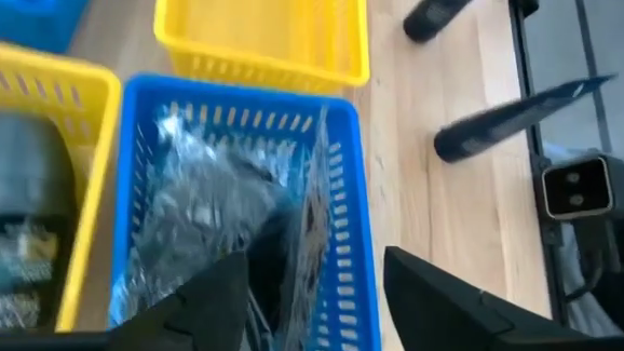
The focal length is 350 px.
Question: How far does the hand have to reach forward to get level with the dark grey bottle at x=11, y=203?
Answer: 3.1 cm

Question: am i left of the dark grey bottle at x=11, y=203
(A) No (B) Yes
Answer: (A) No

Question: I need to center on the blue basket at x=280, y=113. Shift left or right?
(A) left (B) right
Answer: (A) left

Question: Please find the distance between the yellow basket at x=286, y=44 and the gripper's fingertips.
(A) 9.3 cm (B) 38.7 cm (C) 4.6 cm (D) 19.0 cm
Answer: (D) 19.0 cm

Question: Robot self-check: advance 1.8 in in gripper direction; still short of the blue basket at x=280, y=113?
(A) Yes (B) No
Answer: (A) Yes

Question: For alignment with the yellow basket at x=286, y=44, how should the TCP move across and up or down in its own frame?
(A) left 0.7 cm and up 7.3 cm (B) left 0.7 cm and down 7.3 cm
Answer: (A) left 0.7 cm and up 7.3 cm

